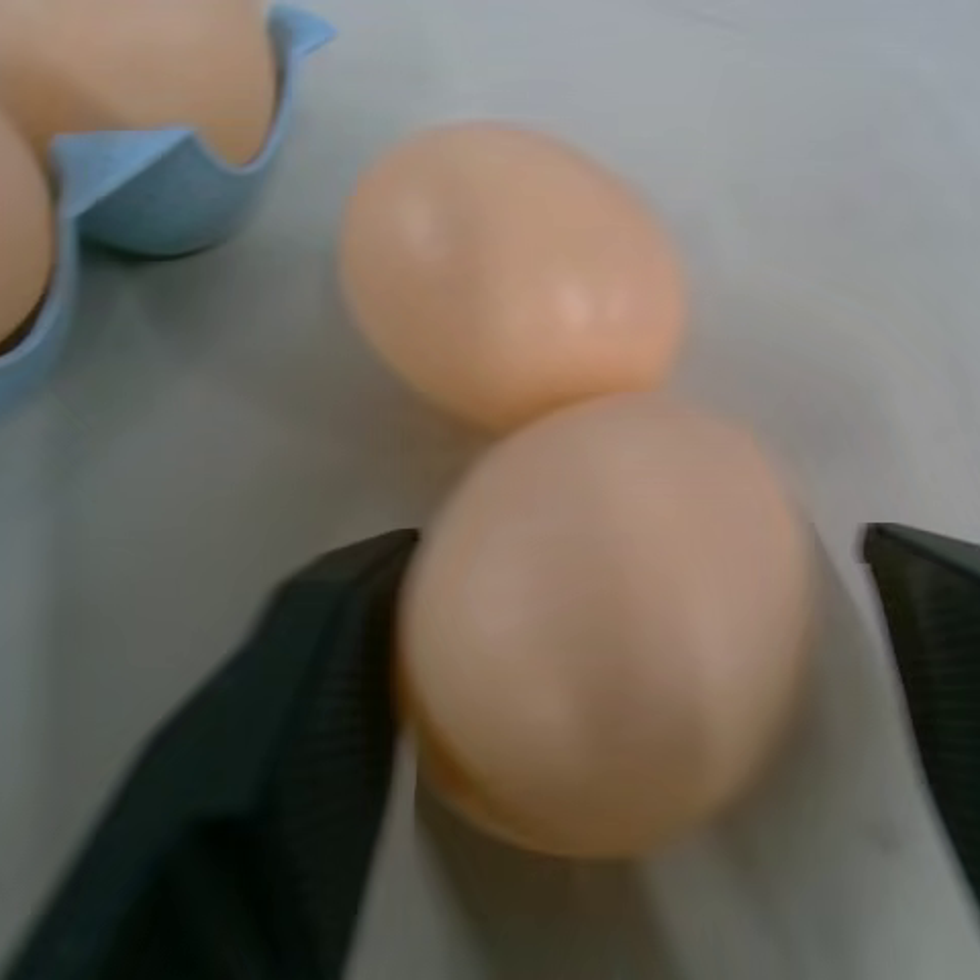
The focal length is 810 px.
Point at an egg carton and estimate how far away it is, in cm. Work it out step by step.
Location: (150, 192)
Edges: (79, 136), (174, 256)
Size in pixels = sqrt((174 - 79)^2 + (256 - 136)^2) = 153 px
Actual size: about 2.1 cm
Depth = focal length * actual size / size in pixels = 810 * 2.1 / 153 = 11.1 cm
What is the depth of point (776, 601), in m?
0.080
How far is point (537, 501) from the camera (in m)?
0.077
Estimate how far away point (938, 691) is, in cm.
8.2
